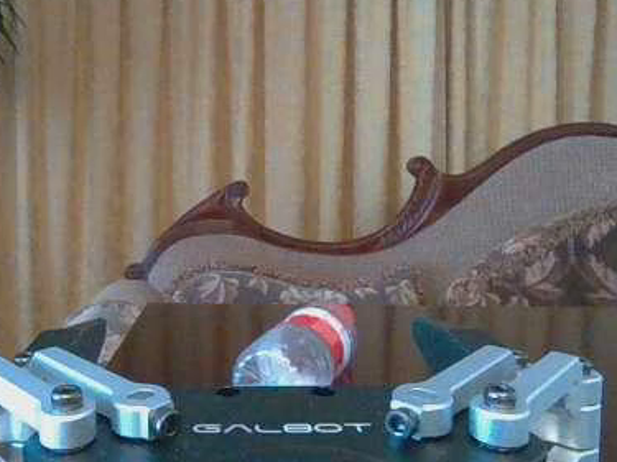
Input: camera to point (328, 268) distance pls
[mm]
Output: 1938 millimetres
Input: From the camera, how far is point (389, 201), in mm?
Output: 2512 millimetres
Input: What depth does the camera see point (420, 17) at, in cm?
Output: 242.5 centimetres
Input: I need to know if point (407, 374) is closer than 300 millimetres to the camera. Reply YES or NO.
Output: NO
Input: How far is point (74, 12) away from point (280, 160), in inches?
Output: 38.3 inches
